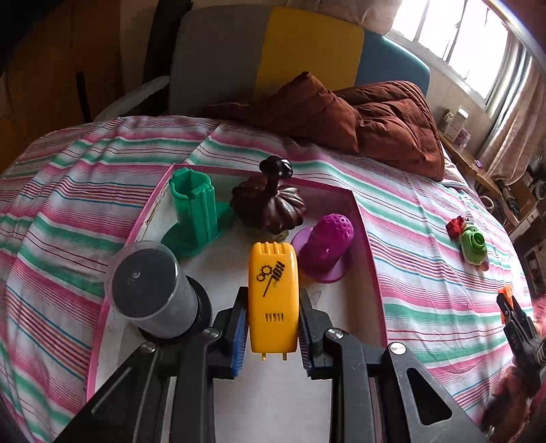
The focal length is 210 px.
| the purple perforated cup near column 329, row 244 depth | 15.5 centimeters |
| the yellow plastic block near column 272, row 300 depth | 9.6 centimeters |
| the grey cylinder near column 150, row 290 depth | 8.0 centimeters |
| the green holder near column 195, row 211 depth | 13.6 centimeters |
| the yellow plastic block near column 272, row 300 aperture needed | 2.4 centimeters |
